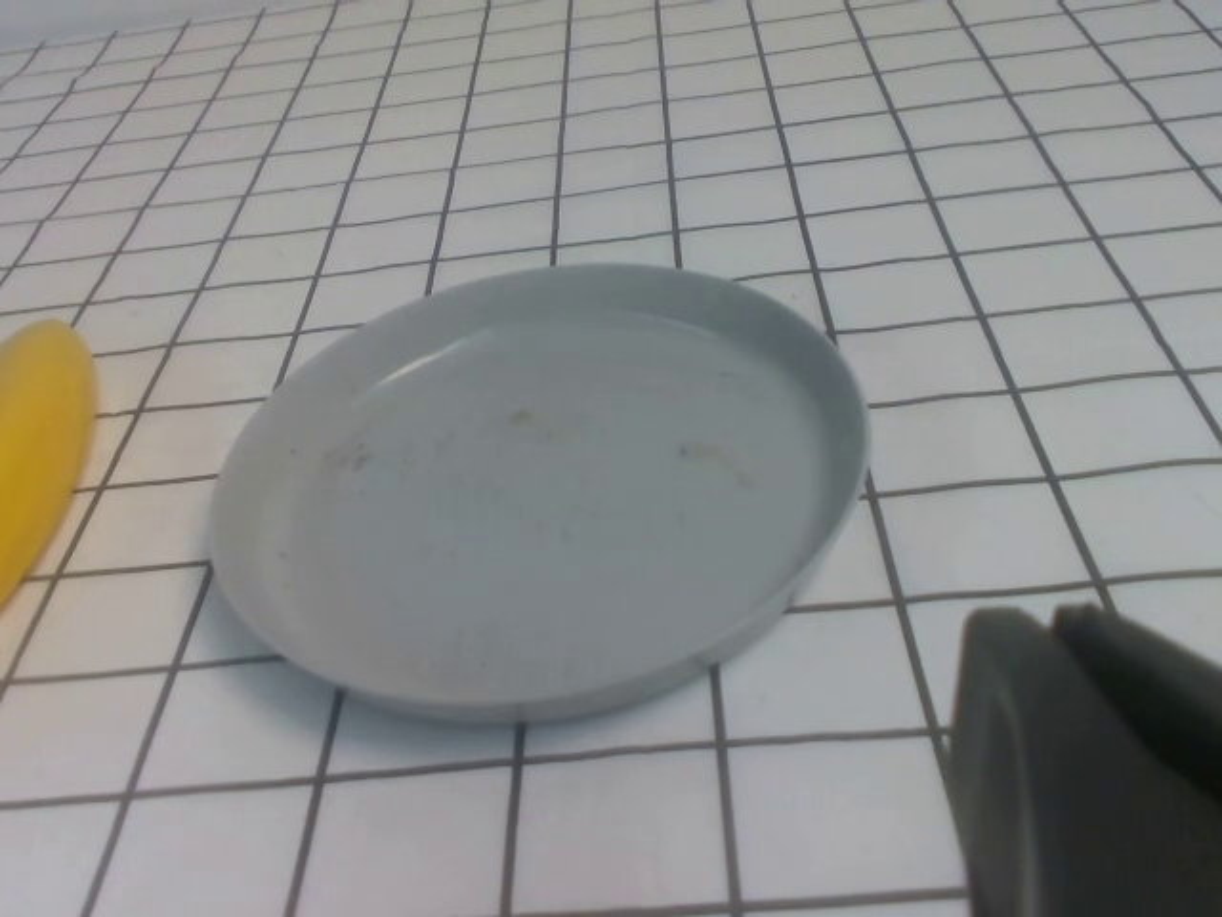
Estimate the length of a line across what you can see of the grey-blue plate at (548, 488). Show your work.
True span ≈ 18.3 cm
Opposite edges: (212, 531), (864, 458)
Apparent span = sqrt((864 - 212)^2 + (531 - 458)^2) = 656 px
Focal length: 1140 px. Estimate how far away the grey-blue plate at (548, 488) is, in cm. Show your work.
Distance from the camera = focal length * true span / apparent span = 1140 * 18.3 / 656 = 31.8 cm
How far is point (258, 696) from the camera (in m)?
0.295
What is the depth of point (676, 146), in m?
0.494
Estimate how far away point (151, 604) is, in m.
0.325
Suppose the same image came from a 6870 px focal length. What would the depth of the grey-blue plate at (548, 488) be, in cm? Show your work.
Distance from the camera = focal length * true span / apparent span = 6870 * 18.3 / 656 = 191.6 cm
